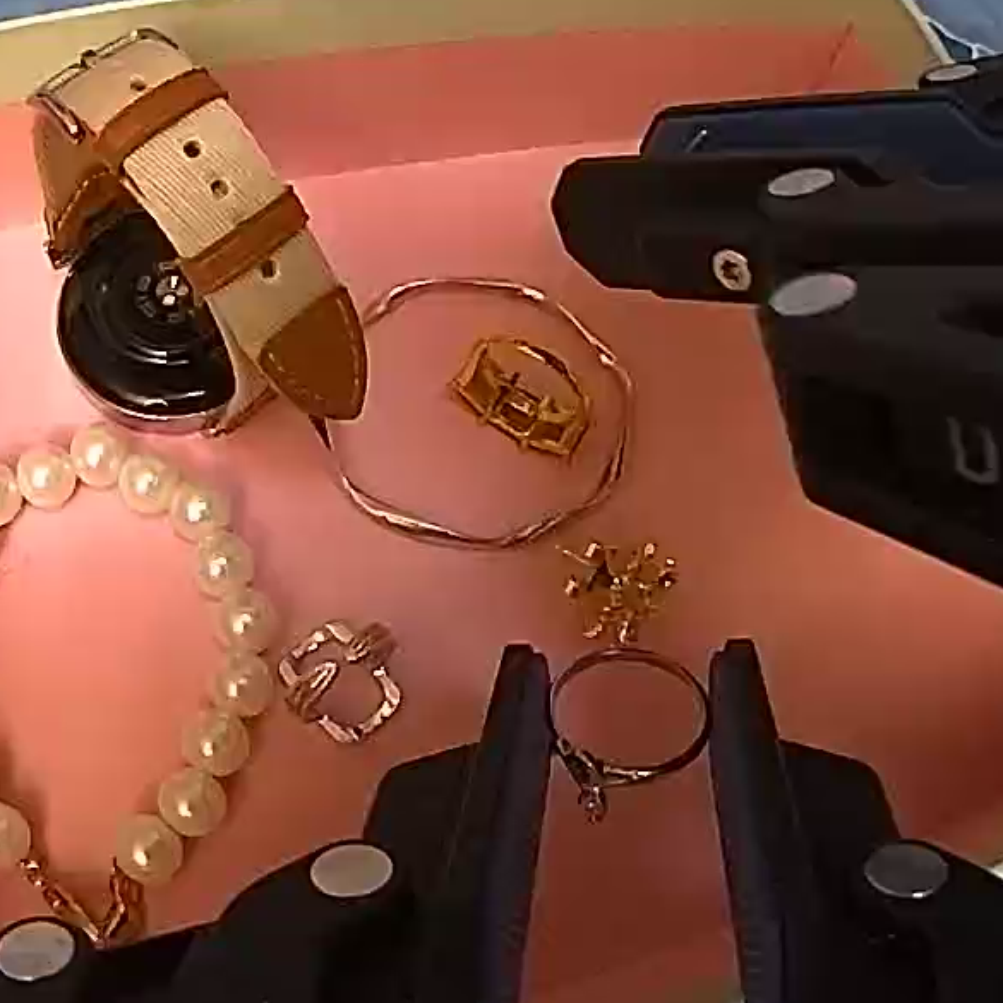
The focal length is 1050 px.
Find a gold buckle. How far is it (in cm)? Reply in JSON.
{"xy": [537, 419], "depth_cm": 17.0}
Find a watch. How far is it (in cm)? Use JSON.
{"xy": [138, 126], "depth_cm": 11.2}
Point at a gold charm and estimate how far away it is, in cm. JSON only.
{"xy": [633, 582], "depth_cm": 16.7}
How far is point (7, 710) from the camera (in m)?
0.129
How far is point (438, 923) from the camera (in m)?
0.076
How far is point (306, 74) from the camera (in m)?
0.161
